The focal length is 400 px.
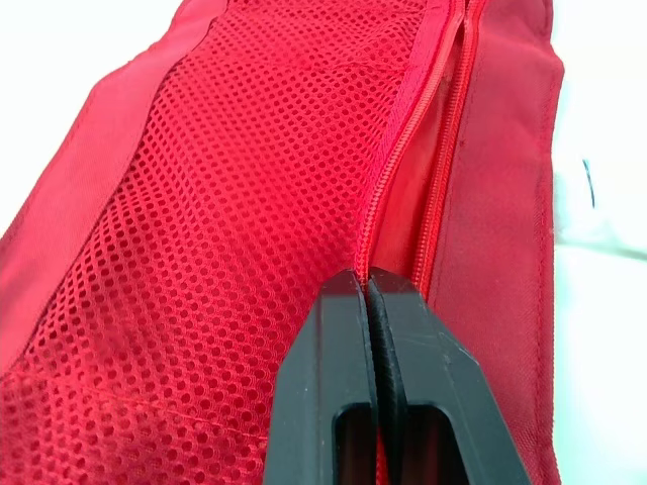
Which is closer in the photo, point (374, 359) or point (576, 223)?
point (374, 359)

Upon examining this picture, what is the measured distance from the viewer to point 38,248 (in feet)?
0.444

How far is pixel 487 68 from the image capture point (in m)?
0.151

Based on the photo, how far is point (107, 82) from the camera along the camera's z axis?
173mm

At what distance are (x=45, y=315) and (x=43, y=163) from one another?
0.227ft

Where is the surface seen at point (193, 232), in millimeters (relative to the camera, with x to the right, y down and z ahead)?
(-41, -3, 125)

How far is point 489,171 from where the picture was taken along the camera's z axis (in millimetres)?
134

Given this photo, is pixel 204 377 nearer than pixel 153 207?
Yes

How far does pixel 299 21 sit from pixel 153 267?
12.6 centimetres

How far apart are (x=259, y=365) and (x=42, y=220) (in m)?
0.102

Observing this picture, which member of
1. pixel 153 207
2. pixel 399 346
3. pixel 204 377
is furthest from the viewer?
pixel 153 207

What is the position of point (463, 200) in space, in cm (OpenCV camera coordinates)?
(4.5, -1.4, 12.7)

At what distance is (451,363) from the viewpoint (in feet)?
0.204

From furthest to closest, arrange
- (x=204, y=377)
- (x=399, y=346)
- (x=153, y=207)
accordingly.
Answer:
(x=153, y=207) → (x=204, y=377) → (x=399, y=346)

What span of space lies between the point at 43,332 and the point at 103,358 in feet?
0.071

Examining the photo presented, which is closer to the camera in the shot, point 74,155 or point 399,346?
point 399,346

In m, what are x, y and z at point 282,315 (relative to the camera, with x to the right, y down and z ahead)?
(-0.012, 0.020, 0.109)

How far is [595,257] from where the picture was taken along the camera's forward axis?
0.372ft

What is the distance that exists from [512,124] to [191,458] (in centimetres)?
14.6

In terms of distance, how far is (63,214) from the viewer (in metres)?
0.141

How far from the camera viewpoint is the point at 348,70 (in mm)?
156

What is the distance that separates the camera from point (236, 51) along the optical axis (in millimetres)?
170

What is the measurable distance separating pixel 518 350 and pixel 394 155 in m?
0.062
